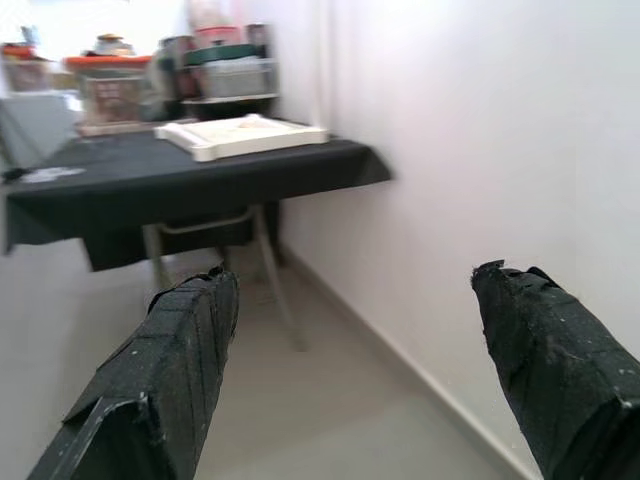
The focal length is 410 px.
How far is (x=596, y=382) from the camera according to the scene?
0.204ft

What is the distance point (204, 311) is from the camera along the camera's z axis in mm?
84

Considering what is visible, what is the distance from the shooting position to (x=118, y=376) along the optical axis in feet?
0.207

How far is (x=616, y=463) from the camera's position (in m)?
0.063

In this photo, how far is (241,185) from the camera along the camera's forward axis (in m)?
0.942

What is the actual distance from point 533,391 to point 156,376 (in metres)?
0.068

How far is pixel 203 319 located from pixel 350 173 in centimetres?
96.3

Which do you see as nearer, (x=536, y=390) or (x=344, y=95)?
(x=536, y=390)

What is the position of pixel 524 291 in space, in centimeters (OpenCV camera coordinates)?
(4.2, 1.2, 8.4)

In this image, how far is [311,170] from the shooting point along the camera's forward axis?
98.8cm

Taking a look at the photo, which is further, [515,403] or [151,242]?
[151,242]

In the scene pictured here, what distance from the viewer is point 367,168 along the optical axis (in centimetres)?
103.9

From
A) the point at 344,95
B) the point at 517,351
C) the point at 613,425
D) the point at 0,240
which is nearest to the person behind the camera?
the point at 613,425

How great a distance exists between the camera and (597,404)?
61mm

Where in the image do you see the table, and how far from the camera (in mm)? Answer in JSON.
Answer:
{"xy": [121, 179], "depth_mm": 892}

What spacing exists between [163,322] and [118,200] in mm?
907

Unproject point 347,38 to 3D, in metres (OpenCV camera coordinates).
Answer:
(0.068, -0.528, 1.089)
